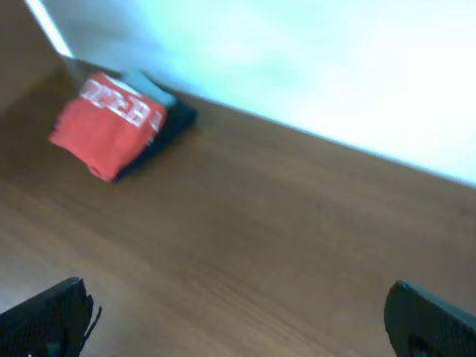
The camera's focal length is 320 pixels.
> With the gripper at the image centre, which of its sides is more likely to bump the red cloth at 111,122, right or left?
left
> Suppose someone pokes the light blue-grey garment at 135,78 so it slides left in the picture; does it go toward the centre or away from the centre of the frame?
away from the centre
> Which way should the camera turn, right or left, for the light blue-grey garment at 135,78 to still be visible after whatever is at the centre of the current view has left the frame?
left
